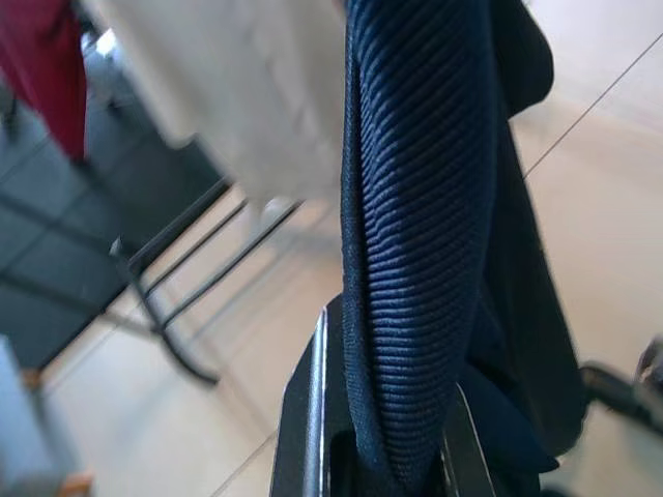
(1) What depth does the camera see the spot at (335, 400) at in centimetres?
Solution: The depth is 6.5 cm.
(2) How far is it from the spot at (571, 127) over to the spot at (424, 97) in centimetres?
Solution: roughly 113.0 cm
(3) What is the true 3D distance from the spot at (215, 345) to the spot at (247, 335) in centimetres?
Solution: The distance is about 8.5 cm.
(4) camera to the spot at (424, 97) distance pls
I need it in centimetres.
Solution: About 5.3 cm.
